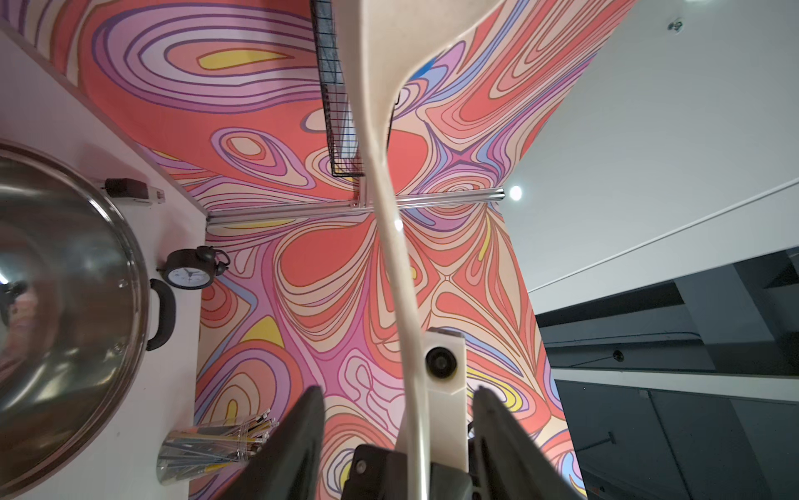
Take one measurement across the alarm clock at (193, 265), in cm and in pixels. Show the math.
True span ~ 9.3 cm
Opposite edges: (191, 248), (198, 289)
Apparent span = sqrt((198 - 191)**2 + (289 - 248)**2) = 42 px
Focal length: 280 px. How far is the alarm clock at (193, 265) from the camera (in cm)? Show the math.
Depth = focal length * true span / apparent span = 280 * 9.3 / 42 = 62.0 cm
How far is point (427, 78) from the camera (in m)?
0.57
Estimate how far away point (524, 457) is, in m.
0.06
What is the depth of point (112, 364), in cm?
32.1
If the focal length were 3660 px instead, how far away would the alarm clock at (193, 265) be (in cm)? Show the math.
Depth = focal length * true span / apparent span = 3660 * 9.3 / 42 = 810.4 cm
